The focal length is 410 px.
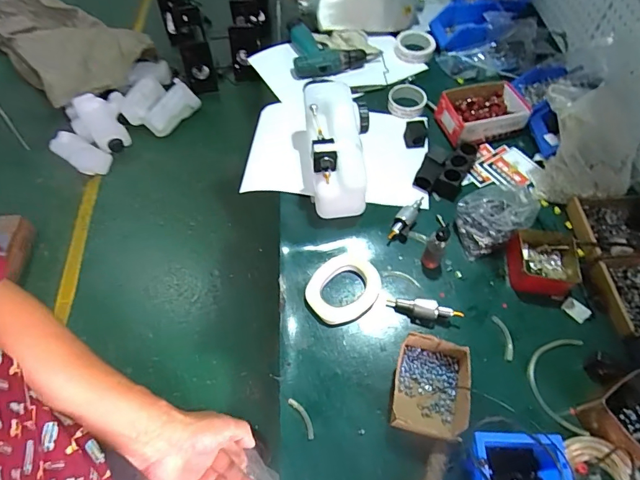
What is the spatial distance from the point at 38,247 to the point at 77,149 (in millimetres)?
458

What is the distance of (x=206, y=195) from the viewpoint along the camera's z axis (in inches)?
67.04

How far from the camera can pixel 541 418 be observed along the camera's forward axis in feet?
2.113

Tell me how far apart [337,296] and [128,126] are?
61.48 inches

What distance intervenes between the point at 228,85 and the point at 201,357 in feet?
4.588

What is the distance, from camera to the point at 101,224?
1.644 meters

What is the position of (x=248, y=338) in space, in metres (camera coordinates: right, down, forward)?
(-0.247, 0.342, 1.439)

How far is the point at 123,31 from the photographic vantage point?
2084 millimetres

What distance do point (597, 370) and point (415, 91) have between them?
27.46 inches

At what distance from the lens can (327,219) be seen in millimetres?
825

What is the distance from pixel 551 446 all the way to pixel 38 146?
203.4 centimetres

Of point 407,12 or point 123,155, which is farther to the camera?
point 123,155

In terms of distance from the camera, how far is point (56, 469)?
0.321 metres

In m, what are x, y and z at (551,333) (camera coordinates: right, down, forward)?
(0.396, 0.160, 0.708)

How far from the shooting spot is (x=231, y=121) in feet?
6.003

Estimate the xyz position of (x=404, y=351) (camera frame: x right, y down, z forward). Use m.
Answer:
(0.135, 0.178, 0.663)

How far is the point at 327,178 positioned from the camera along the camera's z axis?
76.3 centimetres

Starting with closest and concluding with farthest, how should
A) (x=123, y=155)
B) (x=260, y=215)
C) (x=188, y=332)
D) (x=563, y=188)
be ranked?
(x=563, y=188) → (x=188, y=332) → (x=260, y=215) → (x=123, y=155)

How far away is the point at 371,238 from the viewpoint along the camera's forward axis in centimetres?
80.5

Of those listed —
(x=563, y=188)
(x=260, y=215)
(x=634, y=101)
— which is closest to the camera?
(x=634, y=101)

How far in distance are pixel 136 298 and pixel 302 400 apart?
1.100m

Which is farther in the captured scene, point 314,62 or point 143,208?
point 143,208

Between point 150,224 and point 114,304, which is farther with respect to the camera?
point 150,224
